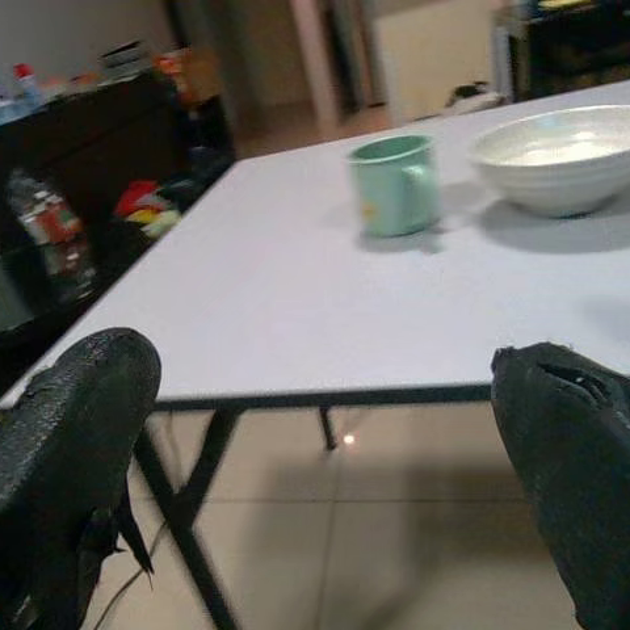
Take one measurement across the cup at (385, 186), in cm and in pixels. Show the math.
Physical size ≈ 7.3 cm
Opposite edges: (358, 190), (435, 181)
Apparent size = √((435 - 358)² + (190 - 181)²) = 78 px
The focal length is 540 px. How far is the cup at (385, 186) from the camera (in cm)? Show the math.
Distance = focal length · physical size / apparent size = 540 · 7.3 / 78 = 50.5 cm
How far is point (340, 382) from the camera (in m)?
0.355
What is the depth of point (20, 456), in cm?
6.2
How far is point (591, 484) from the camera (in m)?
0.071
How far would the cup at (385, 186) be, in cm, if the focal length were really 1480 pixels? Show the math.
Distance = focal length · physical size / apparent size = 1480 · 7.3 / 78 = 138.5 cm
